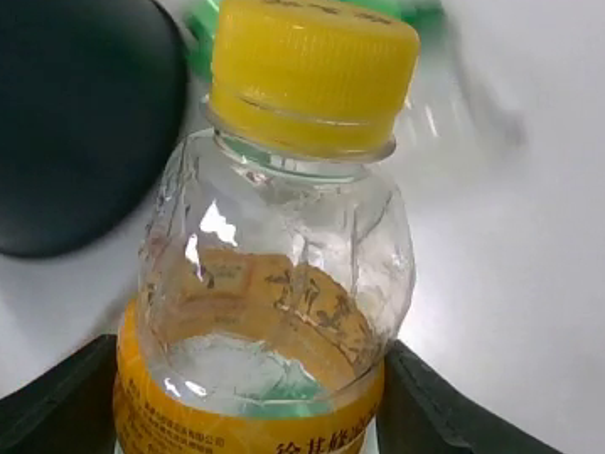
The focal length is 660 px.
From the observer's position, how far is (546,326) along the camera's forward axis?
0.35 m

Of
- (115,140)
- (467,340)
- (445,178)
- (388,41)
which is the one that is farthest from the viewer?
(115,140)

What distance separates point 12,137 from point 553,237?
30.6 centimetres

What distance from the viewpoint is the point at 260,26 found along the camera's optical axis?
0.332 feet

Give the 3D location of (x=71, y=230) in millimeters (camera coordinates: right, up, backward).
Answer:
(-162, -2, -458)

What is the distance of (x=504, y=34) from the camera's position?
397 millimetres

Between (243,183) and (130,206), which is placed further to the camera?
(130,206)

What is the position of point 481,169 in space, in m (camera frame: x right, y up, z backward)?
(0.101, 0.032, -0.383)

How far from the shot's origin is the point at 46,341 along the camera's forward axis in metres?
0.46

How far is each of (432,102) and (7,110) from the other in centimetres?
24.3

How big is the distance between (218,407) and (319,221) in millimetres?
36

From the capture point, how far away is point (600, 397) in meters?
0.34

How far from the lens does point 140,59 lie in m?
0.43

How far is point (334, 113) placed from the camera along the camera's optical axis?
0.10 m

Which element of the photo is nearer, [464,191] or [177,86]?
[464,191]

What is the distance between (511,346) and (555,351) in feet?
0.07

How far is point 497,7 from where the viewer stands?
403 mm

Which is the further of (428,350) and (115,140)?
(115,140)

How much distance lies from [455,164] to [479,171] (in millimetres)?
14

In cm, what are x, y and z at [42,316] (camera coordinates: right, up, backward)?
(-18.7, -6.4, -46.6)

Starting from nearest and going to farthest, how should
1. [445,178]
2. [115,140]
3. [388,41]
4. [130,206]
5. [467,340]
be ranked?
1. [388,41]
2. [467,340]
3. [445,178]
4. [115,140]
5. [130,206]

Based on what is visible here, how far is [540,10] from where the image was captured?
15.50 inches
